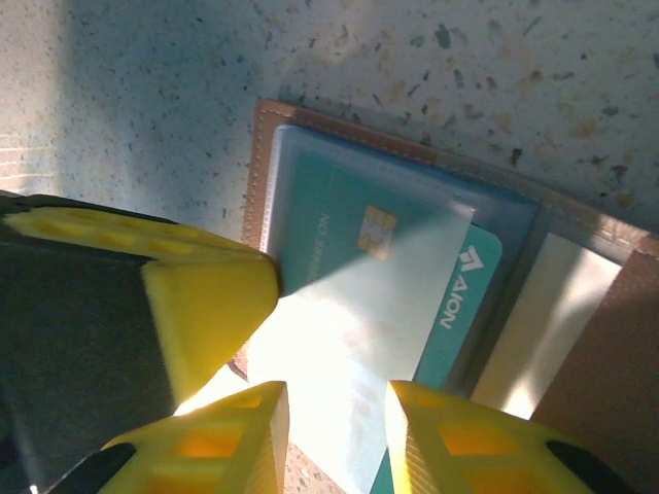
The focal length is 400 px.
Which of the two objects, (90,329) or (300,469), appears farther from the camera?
(300,469)

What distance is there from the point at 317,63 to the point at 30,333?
0.090 meters

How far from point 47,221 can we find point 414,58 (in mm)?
92

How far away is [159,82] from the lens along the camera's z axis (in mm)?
157

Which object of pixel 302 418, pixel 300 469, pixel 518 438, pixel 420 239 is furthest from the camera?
pixel 300 469

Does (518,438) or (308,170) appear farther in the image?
(308,170)

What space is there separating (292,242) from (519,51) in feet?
0.225

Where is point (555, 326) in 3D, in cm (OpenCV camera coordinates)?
(4.4, 1.5, 7.8)

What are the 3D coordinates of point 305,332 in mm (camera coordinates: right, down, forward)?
(-7, 24, 116)

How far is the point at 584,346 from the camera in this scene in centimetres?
7.5

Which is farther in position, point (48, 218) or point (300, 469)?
point (300, 469)

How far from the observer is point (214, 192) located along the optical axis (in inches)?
5.96

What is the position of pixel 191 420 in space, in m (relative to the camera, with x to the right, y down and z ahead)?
(-0.025, 0.030, 0.071)

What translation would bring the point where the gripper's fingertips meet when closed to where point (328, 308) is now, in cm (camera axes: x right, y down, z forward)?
(-0.2, -1.9, 1.4)

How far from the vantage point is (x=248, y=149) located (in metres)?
0.133

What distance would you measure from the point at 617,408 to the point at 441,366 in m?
0.032

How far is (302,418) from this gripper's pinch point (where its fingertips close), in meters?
0.041

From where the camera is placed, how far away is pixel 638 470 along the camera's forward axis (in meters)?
0.073

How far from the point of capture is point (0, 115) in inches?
12.30

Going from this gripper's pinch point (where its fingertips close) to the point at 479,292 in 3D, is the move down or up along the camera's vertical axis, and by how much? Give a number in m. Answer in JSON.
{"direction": "up", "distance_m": 0.027}

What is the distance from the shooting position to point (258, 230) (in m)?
0.137

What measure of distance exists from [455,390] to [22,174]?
36.3cm

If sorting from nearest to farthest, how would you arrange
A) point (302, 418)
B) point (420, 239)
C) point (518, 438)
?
1. point (518, 438)
2. point (420, 239)
3. point (302, 418)

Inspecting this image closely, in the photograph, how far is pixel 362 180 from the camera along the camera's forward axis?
92mm

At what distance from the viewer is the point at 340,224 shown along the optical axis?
0.323ft

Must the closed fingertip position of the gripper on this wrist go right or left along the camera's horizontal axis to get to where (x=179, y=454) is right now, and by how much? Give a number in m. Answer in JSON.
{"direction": "left", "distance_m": 0.027}

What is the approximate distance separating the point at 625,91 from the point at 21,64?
1.059 feet
